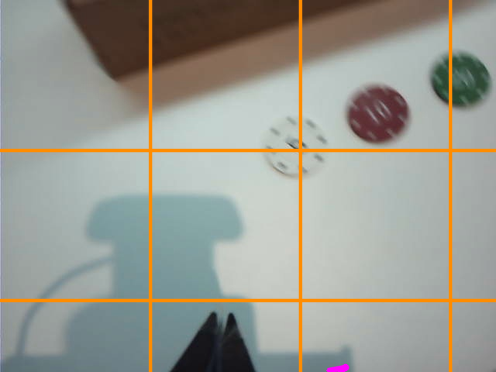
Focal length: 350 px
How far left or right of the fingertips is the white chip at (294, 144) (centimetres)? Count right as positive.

+3.3

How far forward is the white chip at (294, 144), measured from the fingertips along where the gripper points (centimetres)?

14.0

